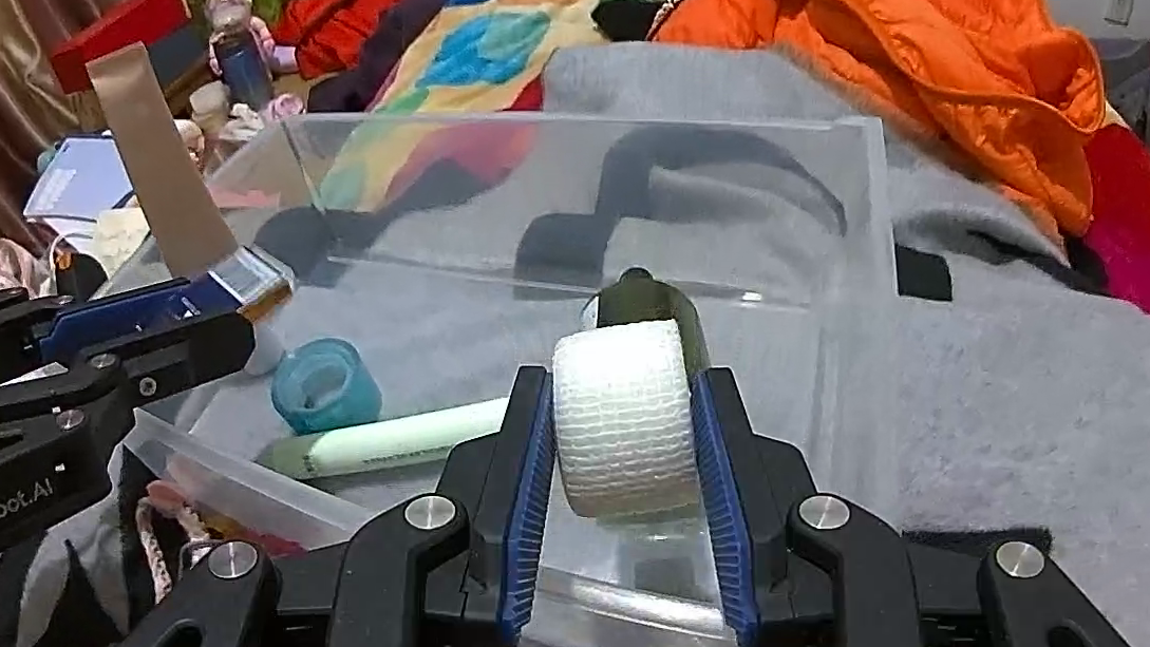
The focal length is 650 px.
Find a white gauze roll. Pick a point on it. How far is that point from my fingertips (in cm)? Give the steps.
Where the fingertips would meet: pixel (621, 408), depth ≈ 12.9 cm
White gauze roll: pixel (620, 383), depth ≈ 11.6 cm
Forward = object depth − fingertip depth = 11.6 − 12.9 = -1.3 cm
Right of the fingertips ≈ 0.0 cm
Down from the fingertips ≈ -0.8 cm
Total distance = √(forward² + right² + down²) = √((-1.3)² + 0.0² + (-0.8)²) = 1.5 cm
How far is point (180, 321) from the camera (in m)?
0.144
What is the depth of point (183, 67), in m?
1.069
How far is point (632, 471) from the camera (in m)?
0.112
